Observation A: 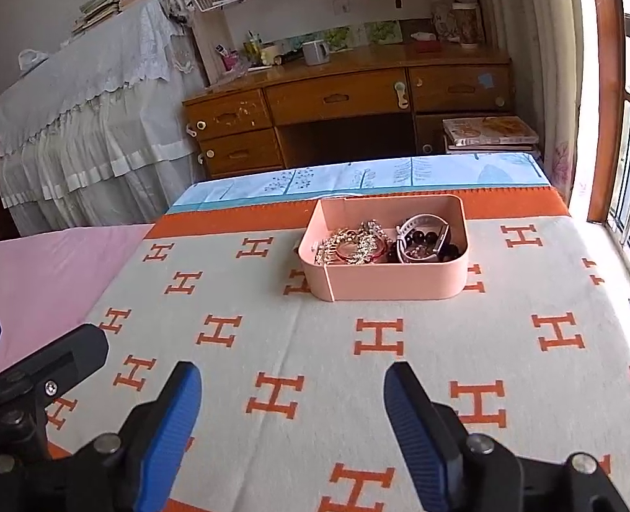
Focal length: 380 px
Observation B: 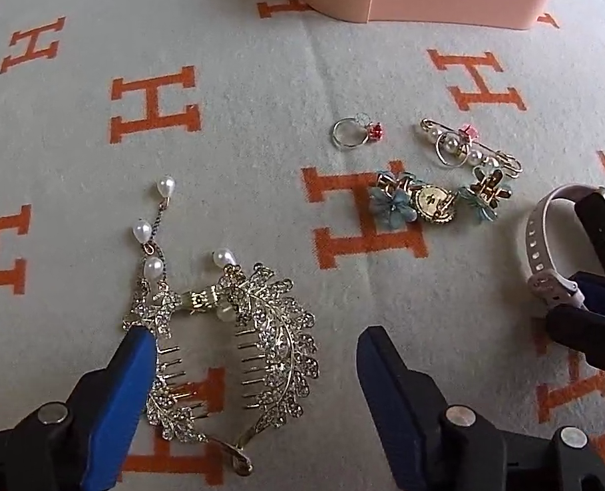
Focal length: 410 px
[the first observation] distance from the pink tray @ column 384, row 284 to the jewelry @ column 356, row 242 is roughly 9.0 cm
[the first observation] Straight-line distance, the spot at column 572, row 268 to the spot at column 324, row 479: 33.2 cm.
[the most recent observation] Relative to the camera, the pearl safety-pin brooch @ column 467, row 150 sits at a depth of 17.6 cm.
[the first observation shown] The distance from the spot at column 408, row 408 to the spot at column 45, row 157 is 209.0 cm.
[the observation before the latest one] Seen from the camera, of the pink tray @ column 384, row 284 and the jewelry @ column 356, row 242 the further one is the jewelry.
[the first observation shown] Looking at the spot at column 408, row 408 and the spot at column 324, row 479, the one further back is the spot at column 324, row 479.
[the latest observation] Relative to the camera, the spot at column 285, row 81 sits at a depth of 19.1 cm.
